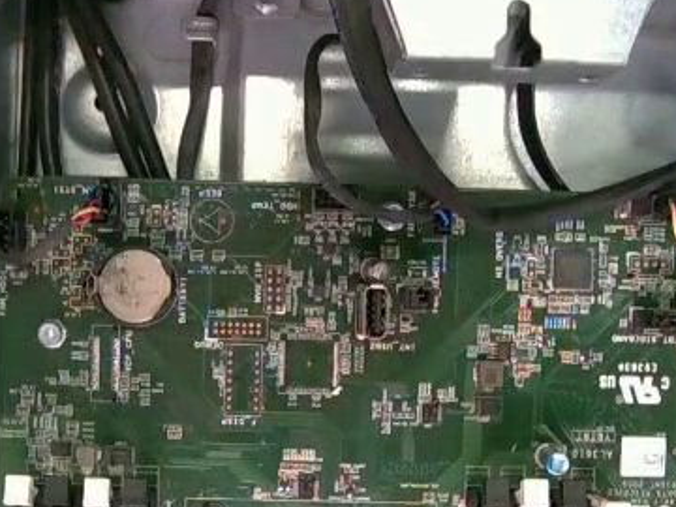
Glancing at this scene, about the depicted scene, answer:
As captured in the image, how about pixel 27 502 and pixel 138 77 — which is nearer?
pixel 27 502

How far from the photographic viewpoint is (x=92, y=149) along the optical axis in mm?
224

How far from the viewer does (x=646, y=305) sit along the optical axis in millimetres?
220

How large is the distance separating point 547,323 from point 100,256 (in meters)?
0.128

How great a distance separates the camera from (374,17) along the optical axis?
0.467 feet

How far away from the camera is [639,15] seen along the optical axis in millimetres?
137

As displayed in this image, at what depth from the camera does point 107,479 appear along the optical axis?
185 mm

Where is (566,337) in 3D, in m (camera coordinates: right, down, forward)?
(0.065, 0.024, 0.217)

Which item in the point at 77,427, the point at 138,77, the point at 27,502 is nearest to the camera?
the point at 27,502

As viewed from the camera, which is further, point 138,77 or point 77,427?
point 138,77

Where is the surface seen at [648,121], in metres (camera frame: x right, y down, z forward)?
(0.094, -0.040, 0.238)

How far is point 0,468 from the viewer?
0.199 meters

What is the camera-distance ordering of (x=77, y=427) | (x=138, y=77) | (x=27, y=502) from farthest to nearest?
(x=138, y=77), (x=77, y=427), (x=27, y=502)

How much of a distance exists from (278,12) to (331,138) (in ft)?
0.134

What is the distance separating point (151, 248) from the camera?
20.7 cm

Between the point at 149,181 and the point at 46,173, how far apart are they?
0.034 m

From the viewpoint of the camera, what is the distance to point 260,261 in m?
0.210

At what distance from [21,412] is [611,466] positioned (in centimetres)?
16.9

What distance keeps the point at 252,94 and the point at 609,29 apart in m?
0.117

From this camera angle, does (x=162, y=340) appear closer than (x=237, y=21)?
Yes

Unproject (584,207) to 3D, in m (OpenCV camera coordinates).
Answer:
(0.067, -0.012, 0.211)

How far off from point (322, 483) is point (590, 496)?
7.4 cm

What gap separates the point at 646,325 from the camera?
219 mm
